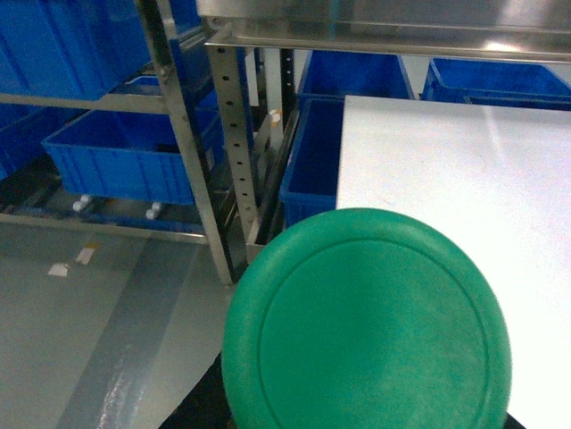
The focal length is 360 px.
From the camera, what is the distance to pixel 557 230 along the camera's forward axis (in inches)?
15.05

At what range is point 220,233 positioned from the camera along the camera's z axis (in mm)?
969

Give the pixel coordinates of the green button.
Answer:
(368, 326)

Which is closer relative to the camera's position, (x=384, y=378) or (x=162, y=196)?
(x=384, y=378)

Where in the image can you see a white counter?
[455,171]

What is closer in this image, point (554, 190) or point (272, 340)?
point (272, 340)

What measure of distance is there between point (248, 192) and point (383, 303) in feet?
2.69

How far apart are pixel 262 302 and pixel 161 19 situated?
2.044ft

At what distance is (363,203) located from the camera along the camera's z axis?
403mm

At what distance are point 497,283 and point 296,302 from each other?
1.110 ft

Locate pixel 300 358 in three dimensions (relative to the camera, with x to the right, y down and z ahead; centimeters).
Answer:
(0.1, 2.5, 6.6)

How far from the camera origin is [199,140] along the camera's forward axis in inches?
30.00

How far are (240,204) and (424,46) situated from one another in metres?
0.58

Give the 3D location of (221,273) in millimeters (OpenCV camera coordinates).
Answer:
(-219, 160, 1095)

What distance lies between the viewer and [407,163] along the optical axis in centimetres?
44.8

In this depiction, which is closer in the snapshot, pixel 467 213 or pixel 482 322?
pixel 482 322

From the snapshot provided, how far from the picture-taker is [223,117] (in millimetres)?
723

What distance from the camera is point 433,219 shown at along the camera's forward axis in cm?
39.1

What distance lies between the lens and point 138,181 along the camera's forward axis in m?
1.01
